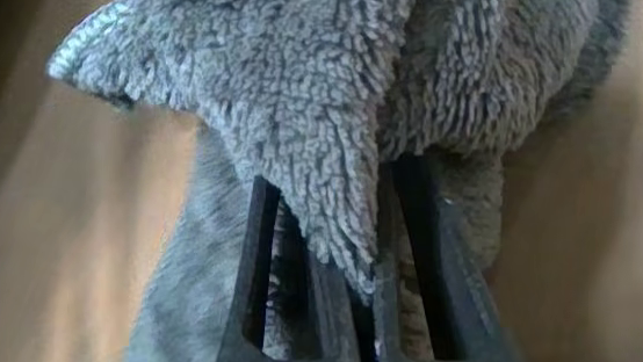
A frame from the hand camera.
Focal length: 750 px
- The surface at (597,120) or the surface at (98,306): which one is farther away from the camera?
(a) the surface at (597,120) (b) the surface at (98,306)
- b
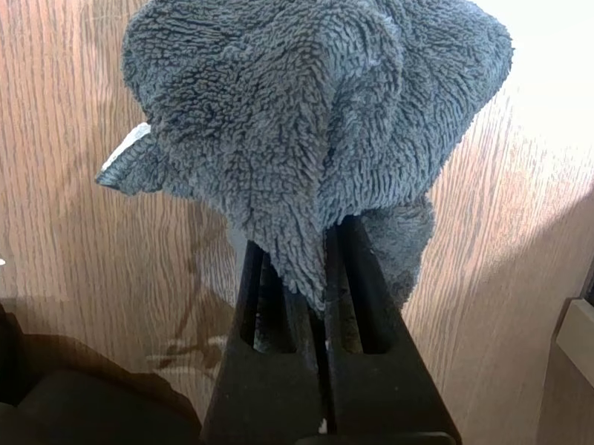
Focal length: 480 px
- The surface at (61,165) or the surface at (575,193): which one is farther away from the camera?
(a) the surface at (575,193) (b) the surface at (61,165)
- a
